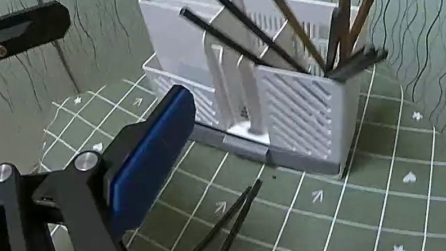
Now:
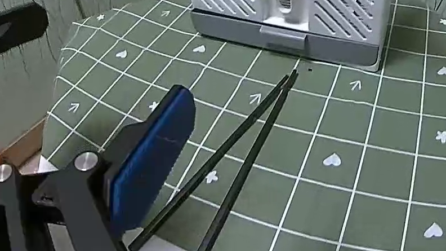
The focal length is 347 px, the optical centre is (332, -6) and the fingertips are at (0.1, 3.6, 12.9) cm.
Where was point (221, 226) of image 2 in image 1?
out of view
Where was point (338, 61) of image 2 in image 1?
[301, 169]
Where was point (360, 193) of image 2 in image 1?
out of view
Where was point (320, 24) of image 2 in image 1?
[280, 141]
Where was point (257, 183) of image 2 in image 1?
out of view
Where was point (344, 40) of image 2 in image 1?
[305, 156]
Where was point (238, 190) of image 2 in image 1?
out of view
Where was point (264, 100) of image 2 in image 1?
[229, 210]
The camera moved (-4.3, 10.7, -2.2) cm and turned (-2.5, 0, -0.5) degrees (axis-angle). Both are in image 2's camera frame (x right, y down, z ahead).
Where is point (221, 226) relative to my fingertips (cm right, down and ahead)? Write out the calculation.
Same point in image 1: out of view, so can't triangulate
Depth ≈ 22.0 cm
Right of the camera ≈ -8.8 cm
Down from the camera ≈ 18.4 cm
Offset = (right, down, depth) - fingertips = (-8.8, 18.4, 22.0) - (0.1, 3.6, 12.9) = (-8.9, 14.8, 9.1) cm
Between the fingers? no
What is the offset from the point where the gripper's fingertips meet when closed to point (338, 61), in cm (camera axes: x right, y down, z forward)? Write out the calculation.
Same point in image 1: (301, 169)
Lens distortion: too large to triangulate
Depth ≈ 38.8 cm
Right of the camera = (x - centre x) · depth / focal length = (338 - 332) · 38.8 / 347 = 0.7 cm
Down from the camera = (y - centre y) · depth / focal length = (61 - (-6)) · 38.8 / 347 = 7.5 cm
Offset = (right, down, depth) - fingertips = (0.7, 7.5, 38.8) - (0.1, 3.6, 12.9) = (0.6, 3.9, 25.9) cm
Between the fingers? no
